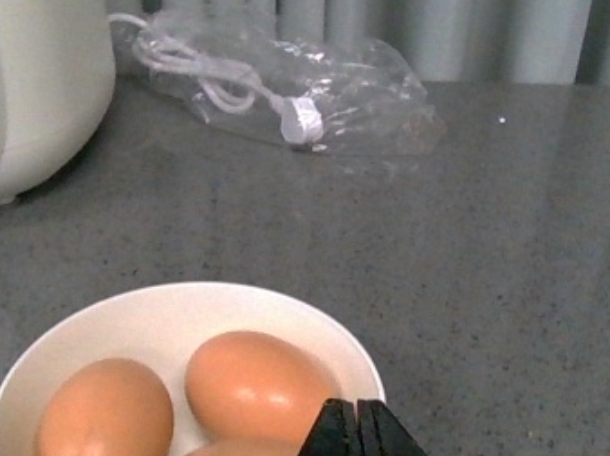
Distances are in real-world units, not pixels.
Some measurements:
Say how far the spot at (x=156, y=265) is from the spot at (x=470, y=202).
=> 19.2 cm
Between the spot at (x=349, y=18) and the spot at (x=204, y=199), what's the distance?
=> 25.3 cm
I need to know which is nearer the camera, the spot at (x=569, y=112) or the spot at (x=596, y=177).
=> The spot at (x=596, y=177)
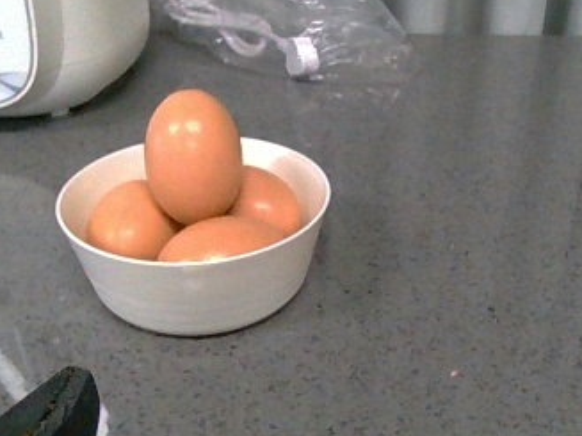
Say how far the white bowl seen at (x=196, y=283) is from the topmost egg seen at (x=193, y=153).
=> 5.7 cm
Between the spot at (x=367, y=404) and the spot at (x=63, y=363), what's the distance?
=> 12.3 cm
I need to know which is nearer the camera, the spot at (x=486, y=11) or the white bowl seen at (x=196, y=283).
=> The white bowl seen at (x=196, y=283)
